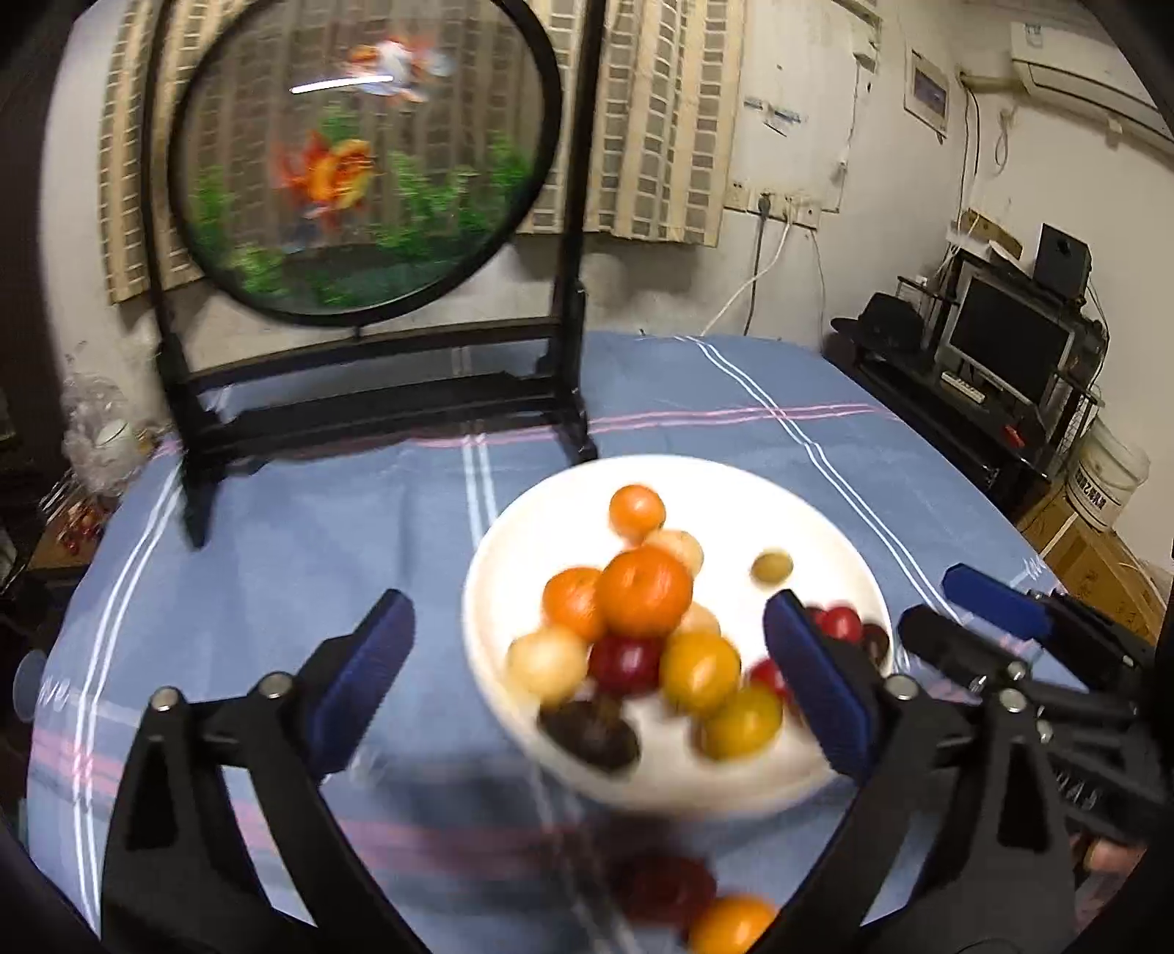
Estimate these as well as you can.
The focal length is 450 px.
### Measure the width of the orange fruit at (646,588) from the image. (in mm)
About 44 millimeters.

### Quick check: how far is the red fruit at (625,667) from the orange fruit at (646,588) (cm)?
About 4.1 centimeters.

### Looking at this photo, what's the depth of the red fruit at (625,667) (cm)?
About 19.4 centimeters.

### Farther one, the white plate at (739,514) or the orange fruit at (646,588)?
The white plate.

